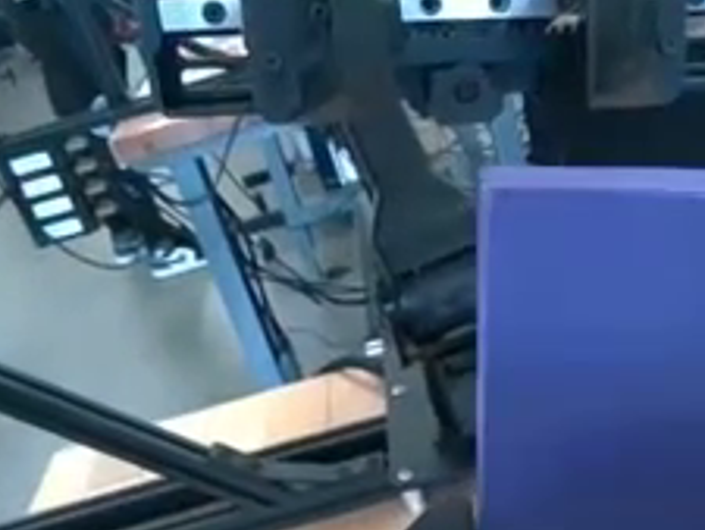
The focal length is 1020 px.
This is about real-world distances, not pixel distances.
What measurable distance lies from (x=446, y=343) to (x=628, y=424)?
0.520 m

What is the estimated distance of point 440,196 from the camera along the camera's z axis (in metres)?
0.602

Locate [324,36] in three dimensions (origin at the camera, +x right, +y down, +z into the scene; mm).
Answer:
(-6, -64, 296)

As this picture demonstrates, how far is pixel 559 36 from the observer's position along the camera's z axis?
32.1 centimetres

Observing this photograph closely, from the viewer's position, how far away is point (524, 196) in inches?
3.40

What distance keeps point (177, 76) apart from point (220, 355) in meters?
2.319

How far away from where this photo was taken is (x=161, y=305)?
9.932ft

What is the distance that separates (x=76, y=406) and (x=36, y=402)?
22mm

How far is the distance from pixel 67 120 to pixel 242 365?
31.45 inches

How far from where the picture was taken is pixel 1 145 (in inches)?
74.94

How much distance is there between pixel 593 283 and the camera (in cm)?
8.7

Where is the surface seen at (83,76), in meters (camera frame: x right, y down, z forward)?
(-0.492, -0.347, 2.038)

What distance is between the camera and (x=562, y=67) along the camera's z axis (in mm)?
326

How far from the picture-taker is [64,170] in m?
1.927

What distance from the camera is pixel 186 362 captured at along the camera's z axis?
2623 mm

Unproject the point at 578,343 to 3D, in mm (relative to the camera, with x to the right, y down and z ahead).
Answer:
(20, 7, 88)
